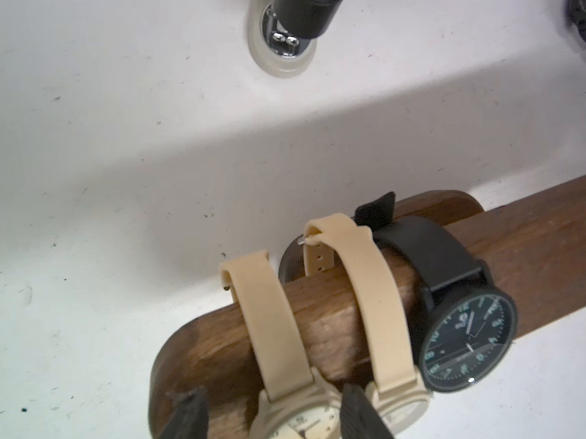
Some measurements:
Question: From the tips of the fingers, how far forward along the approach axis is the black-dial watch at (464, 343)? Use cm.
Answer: 2.2 cm

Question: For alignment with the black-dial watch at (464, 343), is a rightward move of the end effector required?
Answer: Yes

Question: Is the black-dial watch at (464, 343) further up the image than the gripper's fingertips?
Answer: Yes

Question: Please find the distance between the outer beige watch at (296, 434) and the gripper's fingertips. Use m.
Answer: 0.016 m

